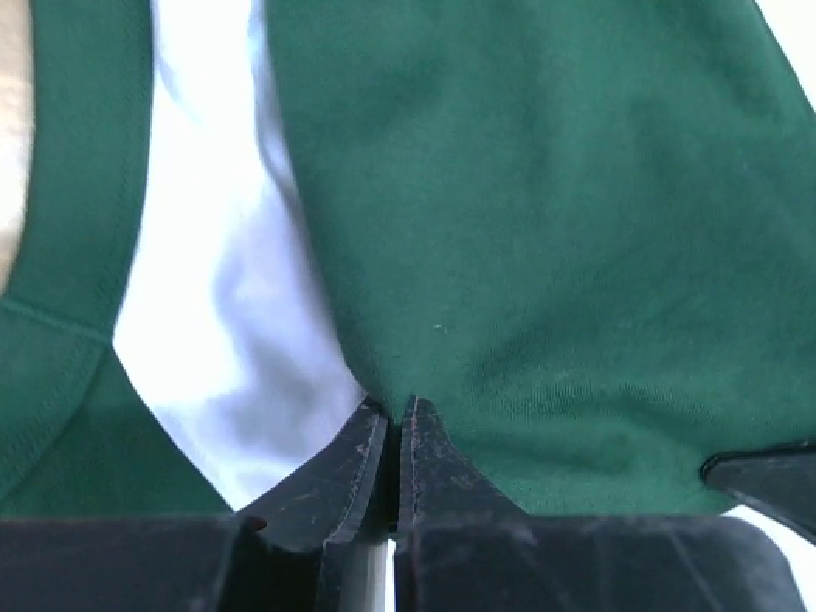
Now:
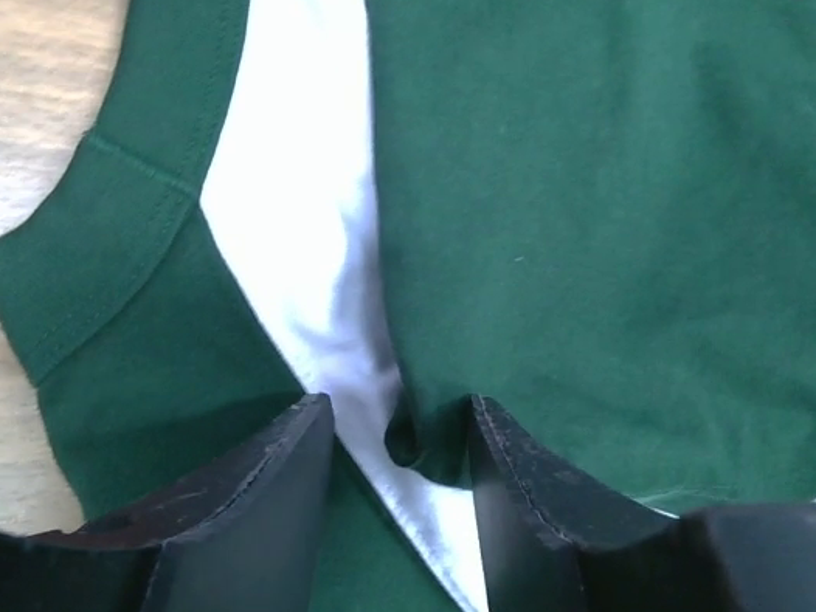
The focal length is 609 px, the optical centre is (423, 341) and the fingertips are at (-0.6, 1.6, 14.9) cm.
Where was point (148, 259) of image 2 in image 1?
[65, 406]
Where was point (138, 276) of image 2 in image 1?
[57, 423]
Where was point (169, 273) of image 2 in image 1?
[87, 414]
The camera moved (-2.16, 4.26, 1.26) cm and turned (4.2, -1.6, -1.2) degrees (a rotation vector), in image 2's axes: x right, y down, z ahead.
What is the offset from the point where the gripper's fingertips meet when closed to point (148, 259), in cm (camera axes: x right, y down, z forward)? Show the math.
In image 1: (65, 406)
Lens distortion: small
Corrected for the turn = (65, 406) rotated by (-4.2, 1.6, 1.2) degrees = (82, 443)
Shift in y = 443 - 259 = 184 px
Pixels from centre = 443 - 341 = 102 px
Depth = (focal length * move down - pixels from centre * move ahead) / shift = (609 * 4.26 - 102 * 1.26) / 184 = (2594.34 - 128.52) / 184 = 2465.82 / 184 = 13.4 cm
Right of the camera = (x - centre x) * depth / focal length = (148 - 423) * 13.4 / 609 = -6.1 cm
Down from the camera = (y - centre y) * depth / focal length = (259 - 341) * 13.4 / 609 = -1.8 cm
From the fingertips = (right, down, depth) - fingertips = (-6.1, -1.8, 13.4) - (-0.6, 1.6, 14.9) = (-5.5, -3.4, -1.5) cm
If I closed now, would that point be between the fingertips? no
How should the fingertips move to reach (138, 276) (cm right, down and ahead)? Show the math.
In image 1: (57, 423)
Lens distortion: small
Corrected for the turn = (57, 423) rotated by (-4.2, 1.6, 1.2) degrees = (73, 460)
Shift in y = 460 - 276 = 184 px
Pixels from centre = 460 - 341 = 119 px
Depth = (focal length * move down - pixels from centre * move ahead) / shift = (609 * 4.26 - 119 * 1.26) / 184 = (2594.34 - 149.94) / 184 = 2444.4 / 184 = 13.3 cm
Right of the camera = (x - centre x) * depth / focal length = (138 - 423) * 13.3 / 609 = -6.2 cm
Down from the camera = (y - centre y) * depth / focal length = (276 - 341) * 13.3 / 609 = -1.4 cm
From the fingertips = (right, down, depth) - fingertips = (-6.2, -1.4, 13.3) - (-0.6, 1.6, 14.9) = (-5.6, -3.0, -1.6) cm
If I closed now, would that point be between the fingertips? no
